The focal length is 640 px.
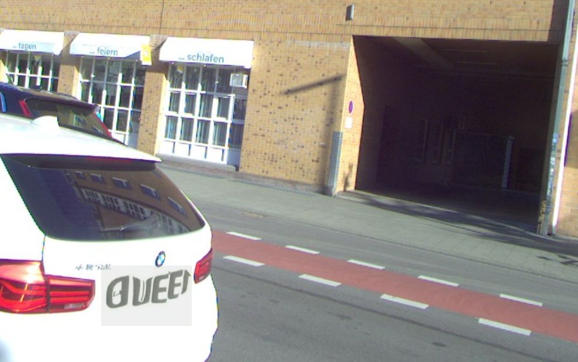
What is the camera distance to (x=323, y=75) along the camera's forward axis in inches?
706

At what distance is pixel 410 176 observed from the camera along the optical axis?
25.4m

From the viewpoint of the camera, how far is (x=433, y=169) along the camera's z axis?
27.5 m

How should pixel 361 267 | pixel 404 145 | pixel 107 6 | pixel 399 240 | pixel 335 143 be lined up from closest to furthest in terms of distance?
pixel 361 267 → pixel 399 240 → pixel 335 143 → pixel 107 6 → pixel 404 145

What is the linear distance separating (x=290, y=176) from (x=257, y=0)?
16.9 ft

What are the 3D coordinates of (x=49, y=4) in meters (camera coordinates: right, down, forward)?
(-8.75, -6.22, 22.02)

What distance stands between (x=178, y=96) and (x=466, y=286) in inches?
526

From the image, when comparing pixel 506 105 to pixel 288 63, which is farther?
pixel 506 105

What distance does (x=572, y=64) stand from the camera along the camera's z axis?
50.9 ft

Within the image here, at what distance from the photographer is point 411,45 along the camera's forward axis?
18.7 metres

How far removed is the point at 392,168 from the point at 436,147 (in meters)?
5.31

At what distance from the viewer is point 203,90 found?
19.9 m

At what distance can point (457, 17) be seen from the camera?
16.5 m

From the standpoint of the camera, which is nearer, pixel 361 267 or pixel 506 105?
pixel 361 267

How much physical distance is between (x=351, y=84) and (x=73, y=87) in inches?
396

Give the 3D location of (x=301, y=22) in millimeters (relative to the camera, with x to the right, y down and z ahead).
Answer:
(338, -4384, 18136)

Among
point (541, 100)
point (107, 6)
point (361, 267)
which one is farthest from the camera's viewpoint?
point (541, 100)

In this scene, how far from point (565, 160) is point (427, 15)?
4693mm

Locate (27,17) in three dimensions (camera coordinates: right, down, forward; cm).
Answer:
(-980, -588, 2245)

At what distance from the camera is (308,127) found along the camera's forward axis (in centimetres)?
1809

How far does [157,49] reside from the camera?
20.1 m

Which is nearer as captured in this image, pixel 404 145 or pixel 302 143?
pixel 302 143

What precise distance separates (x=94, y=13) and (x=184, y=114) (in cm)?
508
